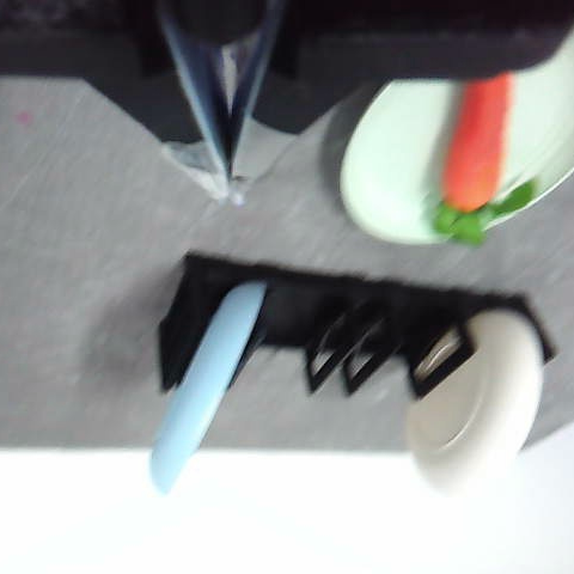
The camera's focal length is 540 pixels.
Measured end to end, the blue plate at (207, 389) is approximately 184 mm.
